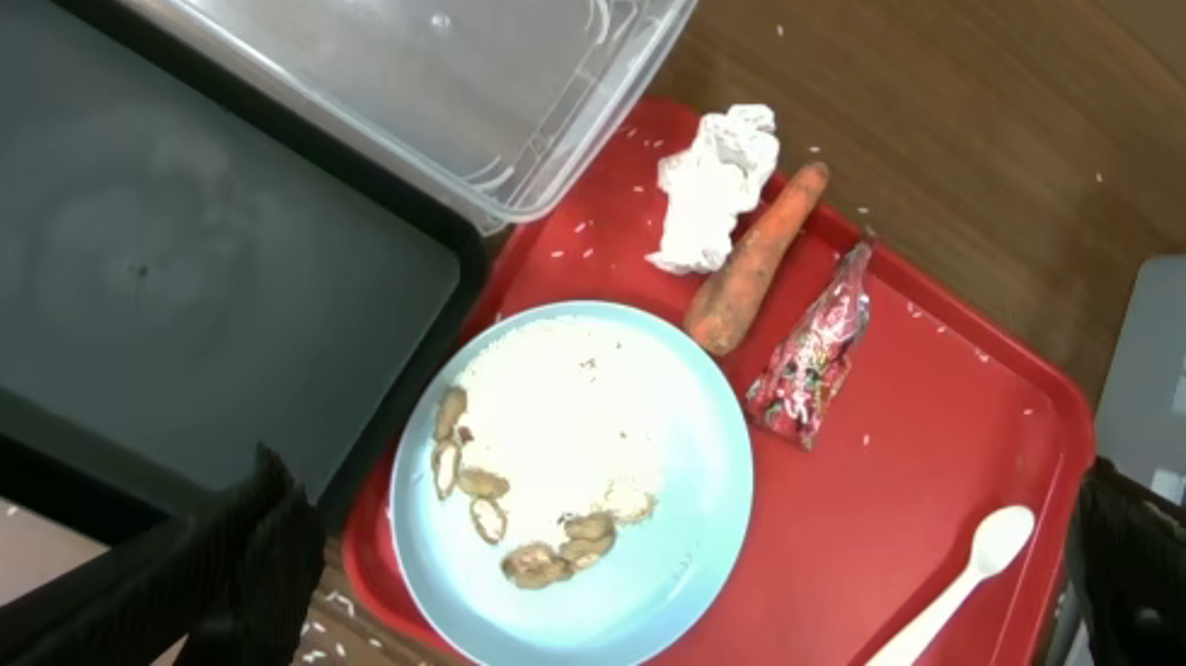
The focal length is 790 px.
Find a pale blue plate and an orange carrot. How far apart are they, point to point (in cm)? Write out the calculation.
Pale blue plate: pixel (603, 618), depth ≈ 40.1 cm
Orange carrot: pixel (722, 313), depth ≈ 42.0 cm
Offset across the image ≈ 16.6 cm
Depth offset = 42.0 - 40.1 = 1.9 cm
Straight-line distance = √(offset across the image² + depth offset²) = √(16.6² + 1.9²) = 16.7 cm
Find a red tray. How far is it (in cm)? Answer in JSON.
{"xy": [959, 437], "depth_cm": 50.5}
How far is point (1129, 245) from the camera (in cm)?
59.1
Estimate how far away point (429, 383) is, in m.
0.381
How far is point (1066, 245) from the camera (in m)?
0.567
